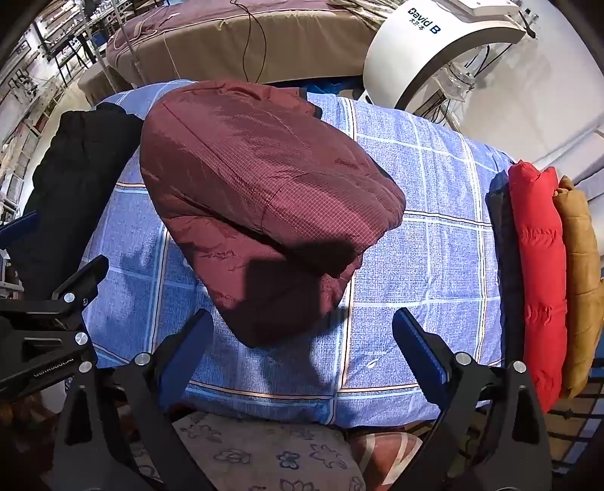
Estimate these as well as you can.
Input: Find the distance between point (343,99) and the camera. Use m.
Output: 0.462 m
